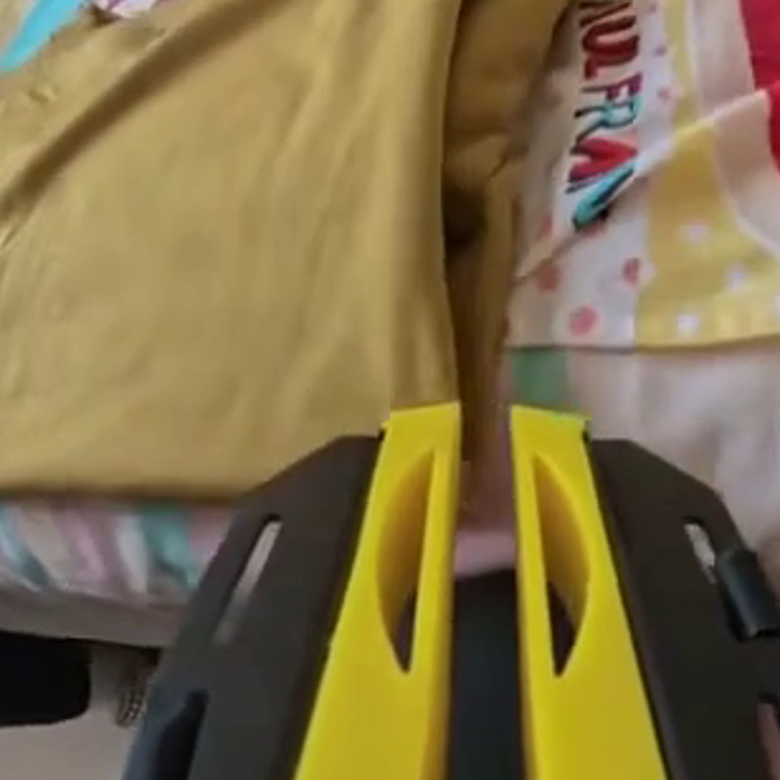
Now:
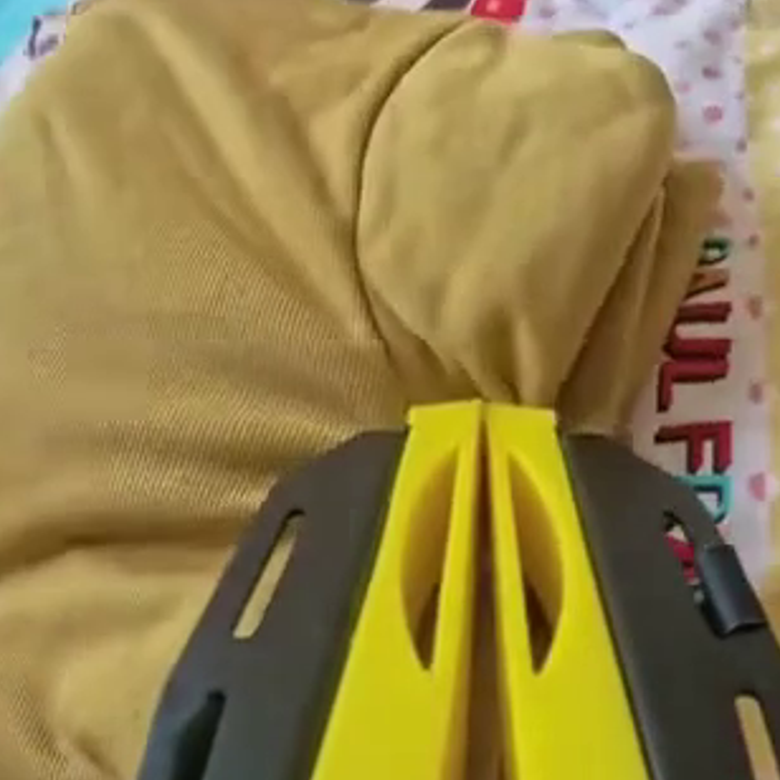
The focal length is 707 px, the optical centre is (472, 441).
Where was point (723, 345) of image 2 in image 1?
[632, 40]
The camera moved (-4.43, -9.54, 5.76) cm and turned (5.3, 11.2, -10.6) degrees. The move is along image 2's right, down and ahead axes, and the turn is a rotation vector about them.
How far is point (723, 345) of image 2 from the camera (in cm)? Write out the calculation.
In image 1: (632, 40)
Lens distortion: too large to triangulate
Depth by eye ≈ 21.7 cm
